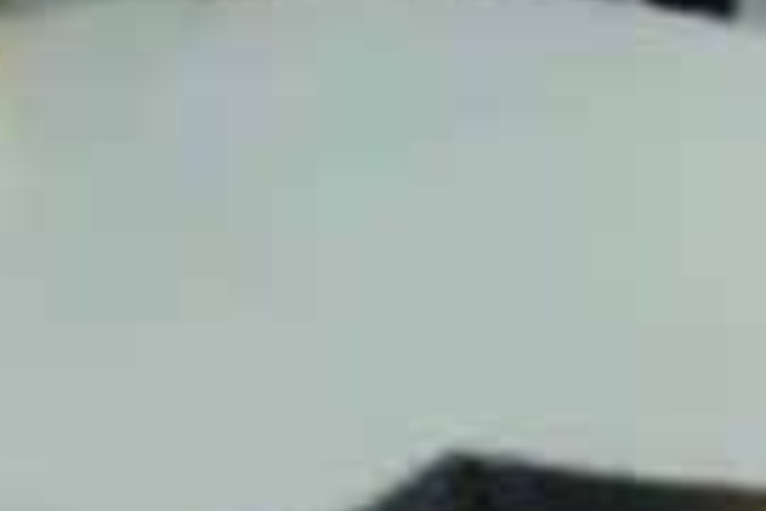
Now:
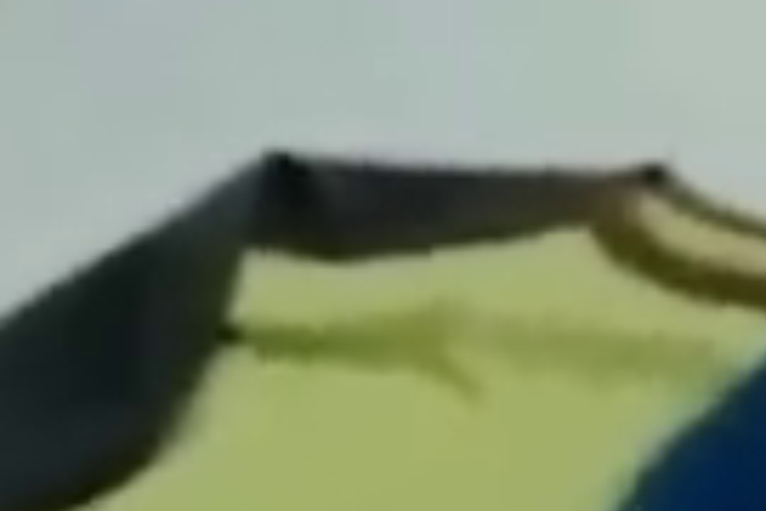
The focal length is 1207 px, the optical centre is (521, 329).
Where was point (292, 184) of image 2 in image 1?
[474, 484]
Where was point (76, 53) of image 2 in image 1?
[218, 261]
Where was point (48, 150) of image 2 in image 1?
[201, 374]
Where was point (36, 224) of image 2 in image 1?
[199, 462]
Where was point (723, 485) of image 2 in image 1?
out of view
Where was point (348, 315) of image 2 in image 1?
out of view
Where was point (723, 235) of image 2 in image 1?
out of view
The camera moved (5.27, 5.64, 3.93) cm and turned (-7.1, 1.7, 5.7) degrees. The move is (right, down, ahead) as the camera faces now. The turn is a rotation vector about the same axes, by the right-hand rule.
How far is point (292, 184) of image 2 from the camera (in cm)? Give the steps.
In image 1: (474, 484)
Lens distortion: small
With the camera's turn undone = (474, 484) rotated by (7.1, -1.7, -5.7) degrees = (447, 340)
Parallax in y = 340 - 184 = 156 px
Pixels from centre = 340 - 329 = 11 px
Depth = (focal length × move down - pixels from centre × move ahead) / parallax = (1207 × 5.64 - 11 × 3.93) / 156 = (6807.48 - 43.23) / 156 = 6764.25 / 156 = 43.4 cm
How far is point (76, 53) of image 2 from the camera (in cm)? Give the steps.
In image 1: (218, 261)
Lens distortion: too large to triangulate
Depth ≈ 70.4 cm
